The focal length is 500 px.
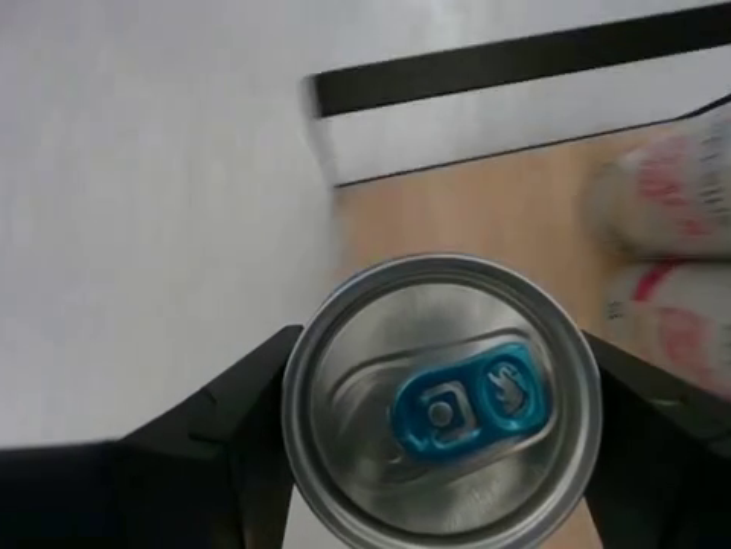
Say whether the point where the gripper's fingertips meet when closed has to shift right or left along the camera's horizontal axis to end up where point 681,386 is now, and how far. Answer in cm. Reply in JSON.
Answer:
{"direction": "right", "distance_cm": 3.4}

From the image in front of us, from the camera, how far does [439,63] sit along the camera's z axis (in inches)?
4.92

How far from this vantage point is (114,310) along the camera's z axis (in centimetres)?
30.1

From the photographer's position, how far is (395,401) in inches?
3.22

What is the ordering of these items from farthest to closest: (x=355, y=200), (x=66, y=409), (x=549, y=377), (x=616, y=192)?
1. (x=66, y=409)
2. (x=355, y=200)
3. (x=616, y=192)
4. (x=549, y=377)

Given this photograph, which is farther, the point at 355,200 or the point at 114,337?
the point at 114,337

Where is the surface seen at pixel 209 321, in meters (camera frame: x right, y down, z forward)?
(-0.094, 0.028, 0.302)

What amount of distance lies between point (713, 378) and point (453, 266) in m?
0.152

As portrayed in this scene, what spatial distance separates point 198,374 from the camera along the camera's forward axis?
302 millimetres

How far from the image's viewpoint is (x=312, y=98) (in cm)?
12.5

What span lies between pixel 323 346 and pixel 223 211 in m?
0.237

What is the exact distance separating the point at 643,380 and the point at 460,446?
3.0 cm

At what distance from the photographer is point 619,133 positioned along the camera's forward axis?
261mm

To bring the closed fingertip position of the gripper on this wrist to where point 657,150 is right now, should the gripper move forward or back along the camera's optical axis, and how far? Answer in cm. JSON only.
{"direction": "forward", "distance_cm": 9.1}

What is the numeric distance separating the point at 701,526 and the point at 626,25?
0.396 feet

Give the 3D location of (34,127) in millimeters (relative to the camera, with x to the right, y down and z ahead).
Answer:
(-198, -88, 300)

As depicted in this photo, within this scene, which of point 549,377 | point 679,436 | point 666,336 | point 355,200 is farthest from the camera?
point 355,200

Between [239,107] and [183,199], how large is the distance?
65 mm

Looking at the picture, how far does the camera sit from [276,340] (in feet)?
0.324

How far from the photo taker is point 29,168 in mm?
300

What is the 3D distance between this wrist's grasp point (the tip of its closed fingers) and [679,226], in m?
0.139

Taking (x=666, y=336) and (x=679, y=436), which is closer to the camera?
(x=679, y=436)

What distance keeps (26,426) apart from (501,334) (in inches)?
12.73

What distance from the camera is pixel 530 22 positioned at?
1.000 ft

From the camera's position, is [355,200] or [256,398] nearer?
[256,398]

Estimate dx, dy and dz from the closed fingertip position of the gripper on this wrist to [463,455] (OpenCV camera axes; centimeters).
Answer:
(0.3, 1.1, -2.8)

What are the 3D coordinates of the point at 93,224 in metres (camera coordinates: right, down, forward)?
(-0.163, -0.030, 0.301)
